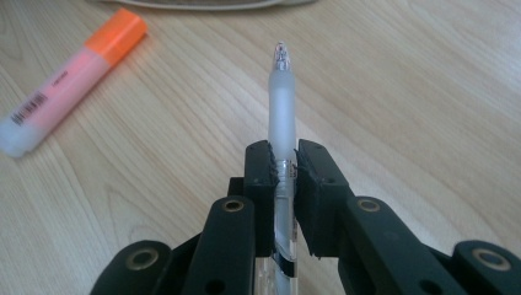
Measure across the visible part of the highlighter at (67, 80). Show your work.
Physical size ≈ 2.2 cm
Edges: (57, 70), (82, 95)
Size in pixels = √((82 - 57)² + (95 - 70)²) = 35 px
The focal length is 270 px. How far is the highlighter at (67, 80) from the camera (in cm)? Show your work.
Depth = focal length · physical size / size in pixels = 270 · 2.2 / 35 = 17.0 cm
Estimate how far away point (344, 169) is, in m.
0.15
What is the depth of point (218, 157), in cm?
15.6
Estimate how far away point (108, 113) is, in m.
0.17
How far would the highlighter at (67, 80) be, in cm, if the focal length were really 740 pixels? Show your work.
Depth = focal length · physical size / size in pixels = 740 · 2.2 / 35 = 46.5 cm
